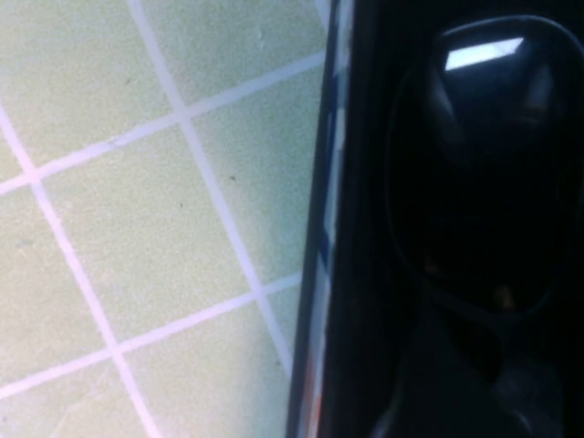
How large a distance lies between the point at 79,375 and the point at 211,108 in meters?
0.077

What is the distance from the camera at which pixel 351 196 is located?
13.2 centimetres

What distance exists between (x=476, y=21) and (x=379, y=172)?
0.131 ft

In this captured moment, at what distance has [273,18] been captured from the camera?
0.128 meters

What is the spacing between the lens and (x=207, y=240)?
0.138 m

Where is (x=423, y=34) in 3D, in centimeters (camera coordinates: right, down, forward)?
(3.1, -4.5, 12.8)

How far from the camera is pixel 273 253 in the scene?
0.455ft

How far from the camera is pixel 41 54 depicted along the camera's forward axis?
0.426 ft

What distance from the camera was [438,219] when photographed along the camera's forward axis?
13.3cm

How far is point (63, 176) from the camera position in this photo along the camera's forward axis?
0.443ft

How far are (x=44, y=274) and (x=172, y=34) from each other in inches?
2.63

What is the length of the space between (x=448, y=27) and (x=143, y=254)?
90 millimetres

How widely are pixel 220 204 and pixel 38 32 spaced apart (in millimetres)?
57

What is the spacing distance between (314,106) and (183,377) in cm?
7.7

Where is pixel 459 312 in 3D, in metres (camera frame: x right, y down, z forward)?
(0.042, 0.020, 0.138)

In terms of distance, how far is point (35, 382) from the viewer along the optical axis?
0.145m

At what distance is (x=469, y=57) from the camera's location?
12.7 cm

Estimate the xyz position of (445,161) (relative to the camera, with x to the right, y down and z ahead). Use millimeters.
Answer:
(36, -16, 130)
